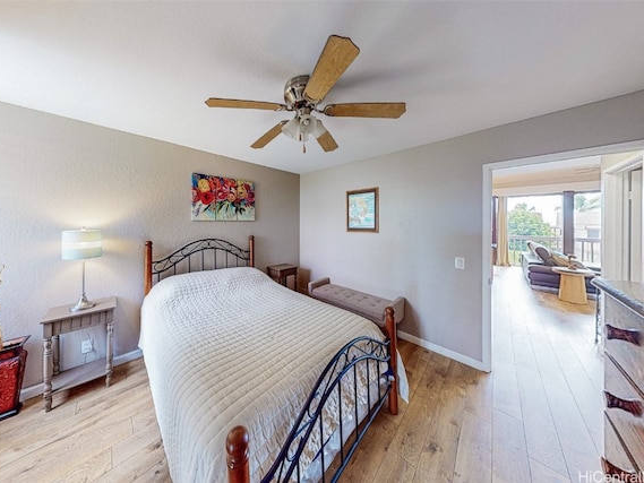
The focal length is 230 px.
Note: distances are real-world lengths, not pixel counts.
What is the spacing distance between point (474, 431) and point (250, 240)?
10.0 feet

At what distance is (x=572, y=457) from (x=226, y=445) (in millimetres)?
2180

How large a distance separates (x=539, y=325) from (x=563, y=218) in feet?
15.4

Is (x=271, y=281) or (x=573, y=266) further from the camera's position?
(x=573, y=266)

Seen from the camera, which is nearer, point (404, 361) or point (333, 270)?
point (404, 361)

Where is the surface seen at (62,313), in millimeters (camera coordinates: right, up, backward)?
(-2223, -621, -1822)

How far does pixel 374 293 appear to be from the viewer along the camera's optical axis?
3.32m

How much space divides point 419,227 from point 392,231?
14.0 inches

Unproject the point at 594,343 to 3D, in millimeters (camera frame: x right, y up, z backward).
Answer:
(3250, -1227, -2975)

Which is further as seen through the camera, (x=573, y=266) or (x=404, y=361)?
(x=573, y=266)

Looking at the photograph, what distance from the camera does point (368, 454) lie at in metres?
1.54

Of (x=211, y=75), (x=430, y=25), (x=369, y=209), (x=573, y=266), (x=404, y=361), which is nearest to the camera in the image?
(x=430, y=25)

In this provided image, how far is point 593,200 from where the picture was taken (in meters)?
6.45

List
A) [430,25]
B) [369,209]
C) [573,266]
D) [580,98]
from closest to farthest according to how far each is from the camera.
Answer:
[430,25] < [580,98] < [369,209] < [573,266]

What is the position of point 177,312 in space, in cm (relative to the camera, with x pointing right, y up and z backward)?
(-132, -65, -199)

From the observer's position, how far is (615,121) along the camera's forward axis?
6.23ft

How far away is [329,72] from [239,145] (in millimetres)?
1935

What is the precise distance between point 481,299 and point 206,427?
2.65 m

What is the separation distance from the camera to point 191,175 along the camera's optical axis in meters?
2.79

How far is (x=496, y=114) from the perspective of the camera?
2143mm

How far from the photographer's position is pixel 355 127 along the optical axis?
91.2 inches

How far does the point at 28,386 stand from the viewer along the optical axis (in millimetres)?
1845

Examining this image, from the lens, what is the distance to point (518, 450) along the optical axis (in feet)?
5.26
